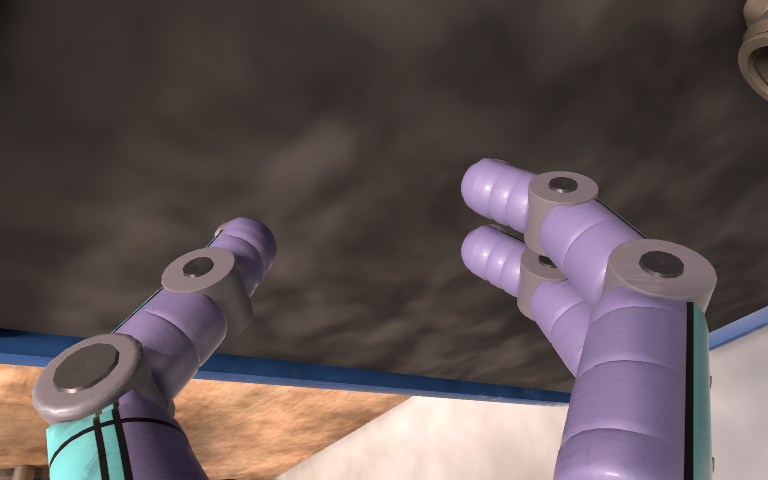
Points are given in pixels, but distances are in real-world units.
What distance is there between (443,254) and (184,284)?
13.6 cm

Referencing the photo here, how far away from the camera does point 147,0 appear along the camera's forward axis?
9.9 centimetres

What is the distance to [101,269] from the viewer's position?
0.164m

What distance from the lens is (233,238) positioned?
0.086 m

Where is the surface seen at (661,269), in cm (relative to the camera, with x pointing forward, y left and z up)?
(5.6, -3.3, -0.3)

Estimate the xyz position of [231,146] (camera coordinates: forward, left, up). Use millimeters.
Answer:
(134, 43, 26)

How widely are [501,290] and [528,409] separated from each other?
0.291 m

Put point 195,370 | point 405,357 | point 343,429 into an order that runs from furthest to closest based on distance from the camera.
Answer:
point 343,429, point 405,357, point 195,370

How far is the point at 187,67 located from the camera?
11.3cm

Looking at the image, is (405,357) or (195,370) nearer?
(195,370)

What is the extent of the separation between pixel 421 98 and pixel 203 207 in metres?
0.076

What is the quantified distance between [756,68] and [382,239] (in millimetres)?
124

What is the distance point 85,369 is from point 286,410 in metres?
0.518

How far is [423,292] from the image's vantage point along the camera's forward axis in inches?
8.77

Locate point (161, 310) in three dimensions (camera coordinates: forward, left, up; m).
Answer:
(0.071, 0.033, -0.011)

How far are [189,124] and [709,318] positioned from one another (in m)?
0.362

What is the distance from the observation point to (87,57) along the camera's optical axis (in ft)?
0.349

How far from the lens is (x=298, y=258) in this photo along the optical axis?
182mm

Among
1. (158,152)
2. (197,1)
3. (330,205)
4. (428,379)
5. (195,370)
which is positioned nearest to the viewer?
(195,370)

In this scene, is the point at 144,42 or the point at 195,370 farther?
the point at 144,42

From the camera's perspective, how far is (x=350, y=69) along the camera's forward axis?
0.122 metres

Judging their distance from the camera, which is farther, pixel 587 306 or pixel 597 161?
pixel 597 161

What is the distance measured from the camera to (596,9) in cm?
12.3
